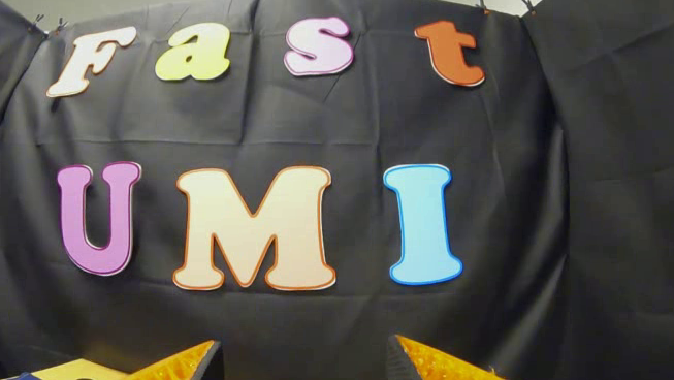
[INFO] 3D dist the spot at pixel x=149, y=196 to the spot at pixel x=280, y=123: 341 mm
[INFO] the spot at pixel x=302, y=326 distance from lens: 601 mm
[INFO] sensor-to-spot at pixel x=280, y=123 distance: 698 mm
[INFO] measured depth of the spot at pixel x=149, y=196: 629 mm
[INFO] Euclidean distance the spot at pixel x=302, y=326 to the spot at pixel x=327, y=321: 51 mm
